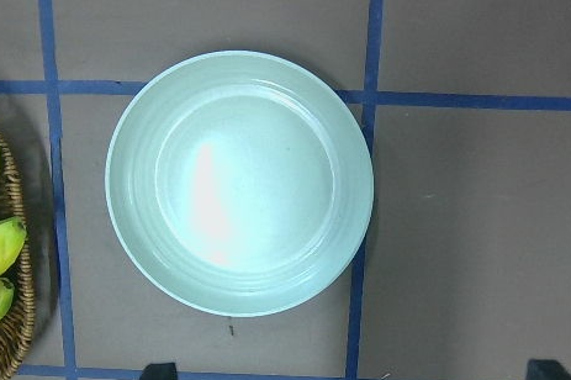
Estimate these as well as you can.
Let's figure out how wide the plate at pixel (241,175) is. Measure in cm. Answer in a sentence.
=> Width-wise, the plate at pixel (241,175) comes in at 19.7 cm.
